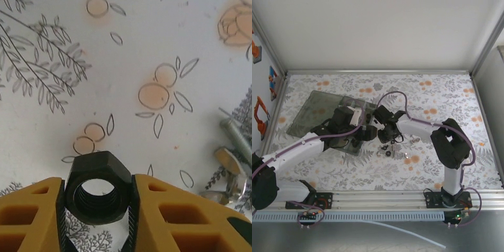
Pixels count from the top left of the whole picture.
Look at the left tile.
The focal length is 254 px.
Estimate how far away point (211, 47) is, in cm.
10.2
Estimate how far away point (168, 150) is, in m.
0.111
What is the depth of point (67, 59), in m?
0.104
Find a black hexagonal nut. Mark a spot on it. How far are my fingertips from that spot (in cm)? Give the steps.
Where the fingertips would meet: pixel (98, 189), depth ≈ 9.4 cm
Black hexagonal nut: pixel (97, 167), depth ≈ 8.7 cm
Ahead = object depth - fingertip depth = 8.7 - 9.4 = -0.7 cm
Right of the fingertips ≈ 0.0 cm
Down from the fingertips ≈ -1.0 cm
Distance = √(ahead² + right² + down²) = √((-0.7)² + 0.0² + (-1.0)²) = 1.2 cm
